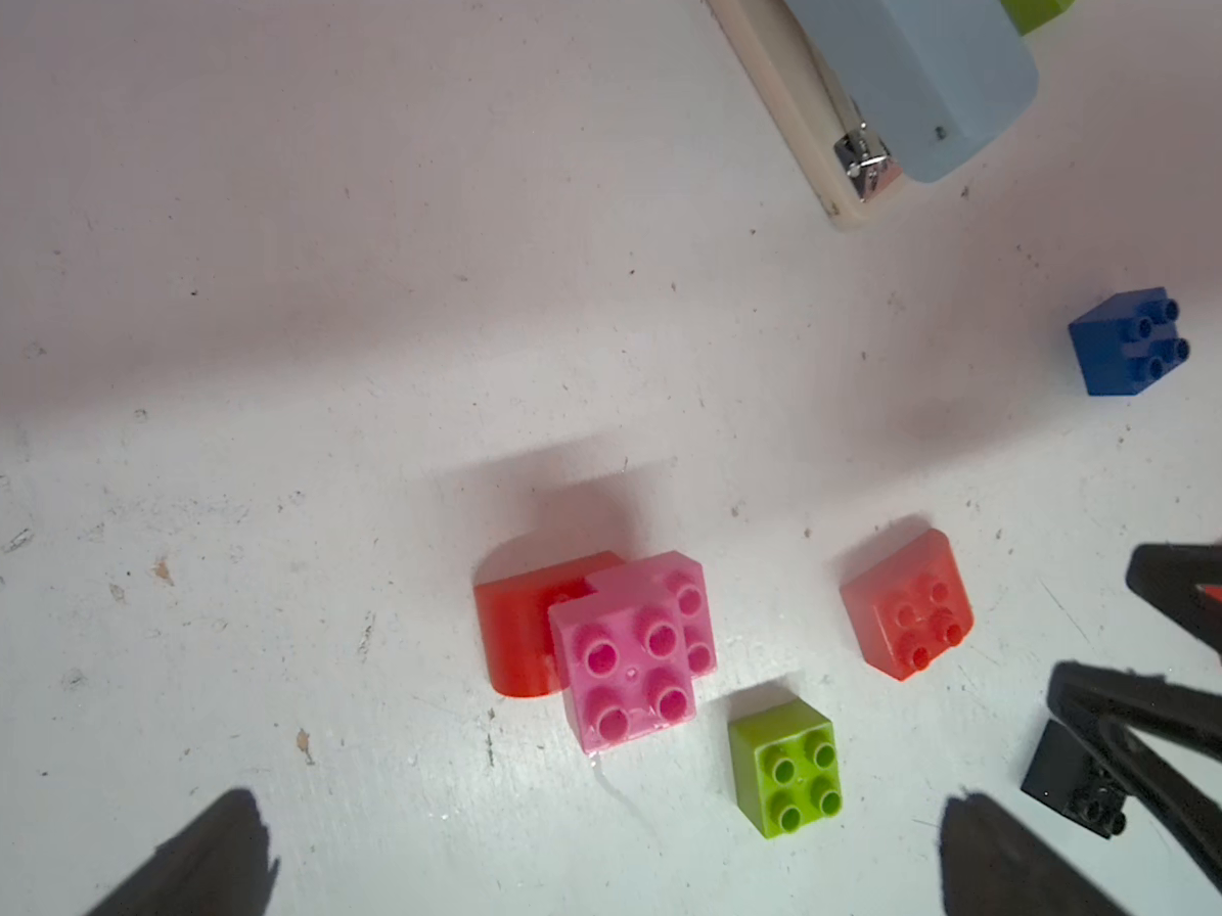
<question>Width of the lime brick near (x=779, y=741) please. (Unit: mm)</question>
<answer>35mm.</answer>
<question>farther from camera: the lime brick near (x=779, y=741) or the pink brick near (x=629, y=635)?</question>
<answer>The lime brick.</answer>
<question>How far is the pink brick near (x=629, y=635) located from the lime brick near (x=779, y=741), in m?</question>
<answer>0.093m.</answer>
